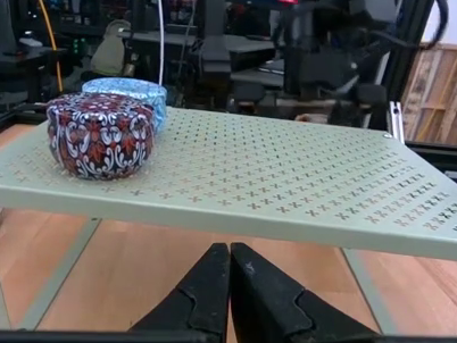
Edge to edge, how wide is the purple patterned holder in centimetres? roughly 5.4 cm
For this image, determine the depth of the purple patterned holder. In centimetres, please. roughly 18.2 cm
